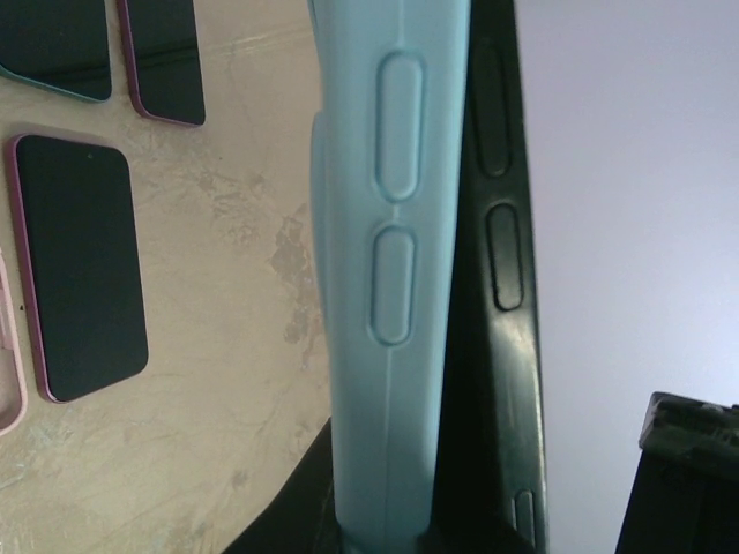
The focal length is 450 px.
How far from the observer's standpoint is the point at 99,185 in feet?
0.89

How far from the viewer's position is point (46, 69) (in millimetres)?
244

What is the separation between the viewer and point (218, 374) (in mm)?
386

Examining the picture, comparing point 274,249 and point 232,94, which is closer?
point 232,94

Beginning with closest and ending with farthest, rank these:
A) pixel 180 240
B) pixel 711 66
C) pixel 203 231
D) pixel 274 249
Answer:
pixel 180 240 < pixel 203 231 < pixel 274 249 < pixel 711 66

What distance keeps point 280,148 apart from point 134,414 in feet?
1.04

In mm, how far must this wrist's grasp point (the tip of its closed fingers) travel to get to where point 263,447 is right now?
394

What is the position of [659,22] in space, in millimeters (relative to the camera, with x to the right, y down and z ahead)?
(406, -360, 628)

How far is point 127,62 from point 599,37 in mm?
644

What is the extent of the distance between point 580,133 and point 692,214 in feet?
0.64

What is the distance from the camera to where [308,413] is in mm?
549

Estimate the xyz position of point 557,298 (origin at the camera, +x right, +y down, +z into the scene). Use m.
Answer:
(0.287, 0.031, 0.696)

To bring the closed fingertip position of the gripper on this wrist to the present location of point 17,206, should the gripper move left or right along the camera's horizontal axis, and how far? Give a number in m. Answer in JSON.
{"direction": "left", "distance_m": 0.181}

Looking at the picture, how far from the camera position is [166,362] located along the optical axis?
330 mm

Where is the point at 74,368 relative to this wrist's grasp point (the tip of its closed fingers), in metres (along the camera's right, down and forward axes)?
(-0.169, 0.017, 0.157)

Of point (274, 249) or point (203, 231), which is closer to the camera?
point (203, 231)

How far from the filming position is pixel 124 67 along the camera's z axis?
302 mm

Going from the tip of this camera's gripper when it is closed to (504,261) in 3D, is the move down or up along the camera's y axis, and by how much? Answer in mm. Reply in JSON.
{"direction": "up", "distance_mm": 36}

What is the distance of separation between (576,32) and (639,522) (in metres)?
0.71

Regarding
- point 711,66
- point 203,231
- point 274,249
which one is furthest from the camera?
point 711,66

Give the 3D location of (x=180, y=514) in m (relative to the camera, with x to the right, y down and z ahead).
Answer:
(-0.144, 0.178, 0.337)

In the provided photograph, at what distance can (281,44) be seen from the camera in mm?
516

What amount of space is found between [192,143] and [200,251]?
87 mm

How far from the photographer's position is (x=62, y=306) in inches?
9.71

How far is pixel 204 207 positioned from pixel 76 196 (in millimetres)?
126

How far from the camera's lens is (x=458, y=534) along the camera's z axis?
2.01 inches
